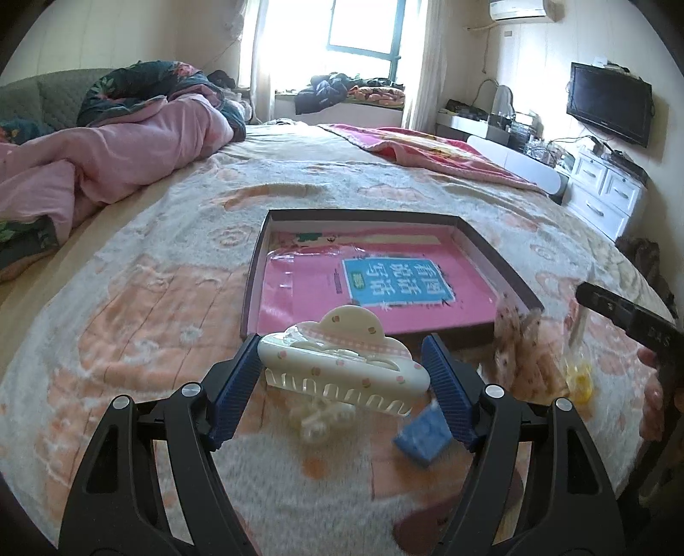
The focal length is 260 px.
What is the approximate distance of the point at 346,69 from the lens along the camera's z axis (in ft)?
8.102

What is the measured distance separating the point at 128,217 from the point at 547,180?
213.7 centimetres

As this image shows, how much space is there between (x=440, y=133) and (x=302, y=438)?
10.369 feet

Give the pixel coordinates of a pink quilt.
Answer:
(107,158)

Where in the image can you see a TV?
[607,103]

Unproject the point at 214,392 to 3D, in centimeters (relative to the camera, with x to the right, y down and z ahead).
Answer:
(-3.9, 3.7, 6.9)

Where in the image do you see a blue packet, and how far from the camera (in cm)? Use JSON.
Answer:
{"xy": [421, 441], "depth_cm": 13.2}

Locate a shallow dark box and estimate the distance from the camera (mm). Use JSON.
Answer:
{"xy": [483, 252], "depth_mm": 338}

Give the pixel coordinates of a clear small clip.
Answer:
(316, 424)

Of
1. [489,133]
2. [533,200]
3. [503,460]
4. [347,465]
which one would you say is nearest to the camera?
[503,460]

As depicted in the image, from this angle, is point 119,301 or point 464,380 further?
point 119,301

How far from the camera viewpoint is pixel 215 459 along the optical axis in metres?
0.124

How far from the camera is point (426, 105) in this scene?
2.347m

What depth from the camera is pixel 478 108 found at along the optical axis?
233.9 cm

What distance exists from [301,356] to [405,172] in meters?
0.685

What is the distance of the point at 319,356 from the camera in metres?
0.106

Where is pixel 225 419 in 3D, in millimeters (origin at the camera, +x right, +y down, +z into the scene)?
(-35, 45, 65)

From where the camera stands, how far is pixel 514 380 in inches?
6.96

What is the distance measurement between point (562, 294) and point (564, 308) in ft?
0.137

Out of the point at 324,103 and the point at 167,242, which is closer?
the point at 167,242

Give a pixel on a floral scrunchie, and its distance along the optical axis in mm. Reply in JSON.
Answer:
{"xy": [513, 342], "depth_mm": 185}

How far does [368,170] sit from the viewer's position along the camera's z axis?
0.653 meters

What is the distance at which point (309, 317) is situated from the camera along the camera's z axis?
24.8 cm
